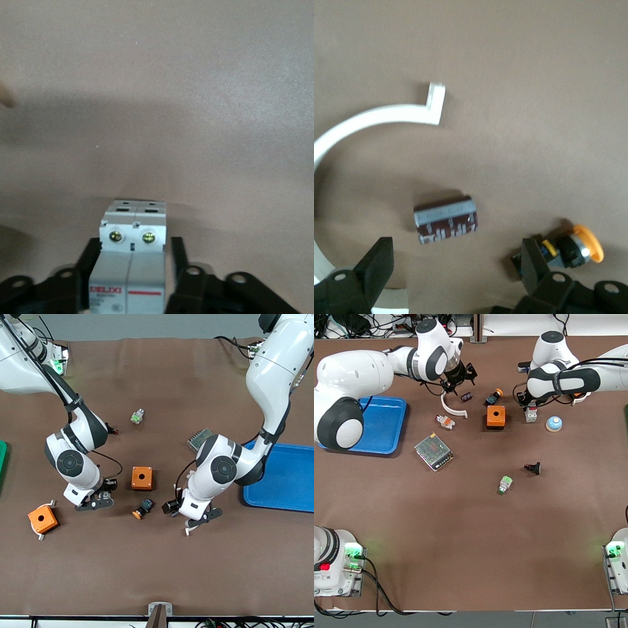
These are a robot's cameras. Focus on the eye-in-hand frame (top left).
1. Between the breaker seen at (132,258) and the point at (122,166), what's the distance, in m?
Roughly 0.06 m in a straight line.
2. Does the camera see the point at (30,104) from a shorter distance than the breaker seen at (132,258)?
no
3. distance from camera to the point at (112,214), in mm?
The camera is 148 mm from the point at (112,214).
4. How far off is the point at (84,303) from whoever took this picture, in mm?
118 mm, roughly.
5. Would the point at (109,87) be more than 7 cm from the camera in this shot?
yes
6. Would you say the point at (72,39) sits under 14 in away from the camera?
yes
